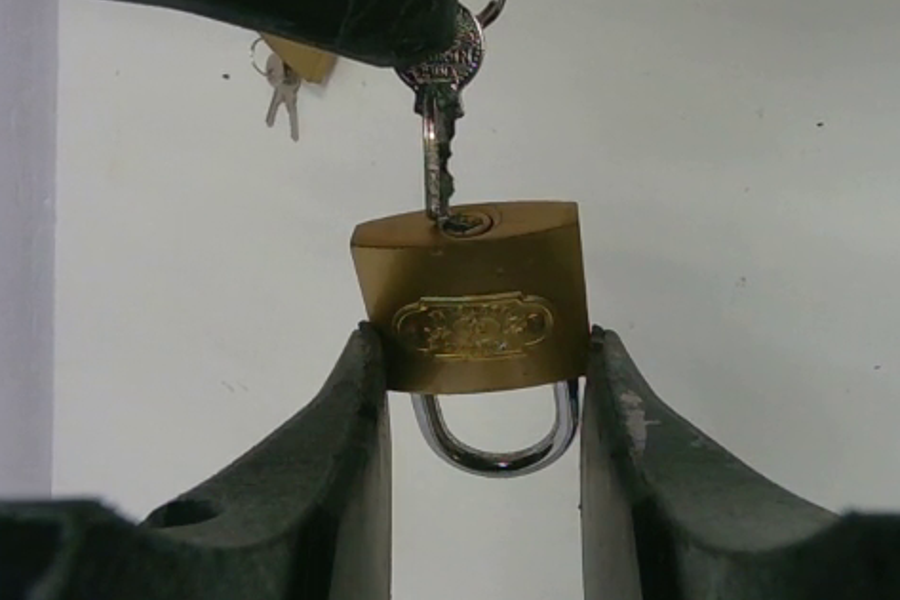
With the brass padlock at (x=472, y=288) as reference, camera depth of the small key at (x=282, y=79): farther.
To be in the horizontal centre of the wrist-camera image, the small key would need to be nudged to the right.
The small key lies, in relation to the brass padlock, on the left side of it in the image.
